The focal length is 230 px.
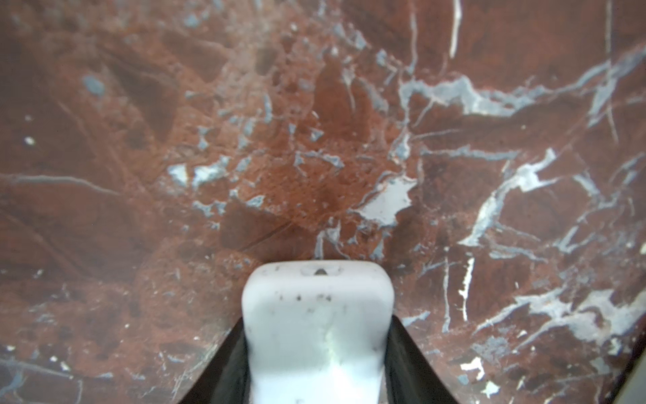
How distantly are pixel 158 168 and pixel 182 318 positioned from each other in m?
0.06

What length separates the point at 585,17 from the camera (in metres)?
0.07

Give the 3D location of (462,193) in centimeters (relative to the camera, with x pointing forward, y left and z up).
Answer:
(8.3, -5.1, 0.3)

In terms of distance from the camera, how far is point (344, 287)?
0.256 ft

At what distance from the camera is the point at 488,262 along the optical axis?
9.4 centimetres

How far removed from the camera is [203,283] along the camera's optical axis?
8.9cm

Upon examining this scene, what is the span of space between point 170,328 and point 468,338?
135 millimetres

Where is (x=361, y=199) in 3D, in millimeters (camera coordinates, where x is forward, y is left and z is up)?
(81, -14, 1)

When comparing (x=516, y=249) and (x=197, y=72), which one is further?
(x=516, y=249)

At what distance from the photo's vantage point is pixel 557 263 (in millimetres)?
97

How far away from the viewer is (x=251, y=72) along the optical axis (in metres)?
0.07

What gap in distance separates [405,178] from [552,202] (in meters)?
0.06

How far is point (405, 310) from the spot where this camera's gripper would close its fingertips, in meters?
0.04

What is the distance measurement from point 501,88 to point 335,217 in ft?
0.21

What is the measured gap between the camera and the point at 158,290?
0.290 ft

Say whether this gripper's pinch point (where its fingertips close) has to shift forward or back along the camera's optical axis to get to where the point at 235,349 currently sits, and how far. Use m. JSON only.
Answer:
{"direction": "back", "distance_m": 0.018}

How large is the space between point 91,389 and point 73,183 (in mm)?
96

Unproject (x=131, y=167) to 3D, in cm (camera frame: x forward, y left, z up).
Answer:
(7.2, 6.1, 1.0)

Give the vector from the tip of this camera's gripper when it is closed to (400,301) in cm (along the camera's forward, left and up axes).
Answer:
(0.4, -3.5, 1.1)

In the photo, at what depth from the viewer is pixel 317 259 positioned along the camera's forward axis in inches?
3.47

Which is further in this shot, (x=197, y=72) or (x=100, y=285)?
(x=100, y=285)

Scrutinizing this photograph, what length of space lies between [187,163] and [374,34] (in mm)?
67

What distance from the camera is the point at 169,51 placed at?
0.06 m

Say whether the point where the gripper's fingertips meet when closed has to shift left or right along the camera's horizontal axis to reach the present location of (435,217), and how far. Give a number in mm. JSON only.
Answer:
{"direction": "right", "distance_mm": 44}
